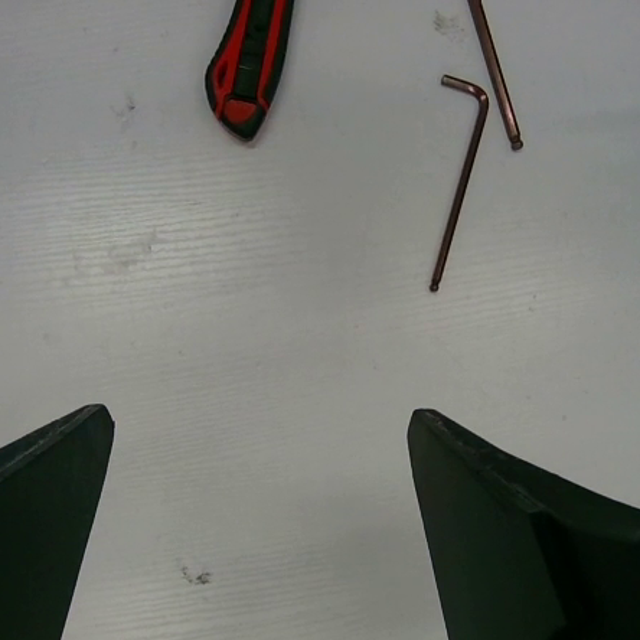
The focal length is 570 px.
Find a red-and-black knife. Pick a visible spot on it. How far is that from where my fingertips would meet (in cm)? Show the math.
Where the fingertips would meet: pixel (258, 419), depth ≈ 14.9 cm
Red-and-black knife: pixel (245, 68), depth ≈ 30.9 cm
Forward = object depth − fingertip depth = 30.9 − 14.9 = 16.0 cm
Right of the fingertips ≈ -1.3 cm
Down from the fingertips ≈ -17.5 cm
Straight-line distance = √(forward² + right² + down²) = √(16.0² + (-1.3)² + (-17.5)²) = 23.7 cm
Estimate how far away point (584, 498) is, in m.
0.086
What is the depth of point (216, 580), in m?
0.323
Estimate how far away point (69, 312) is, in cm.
32.0
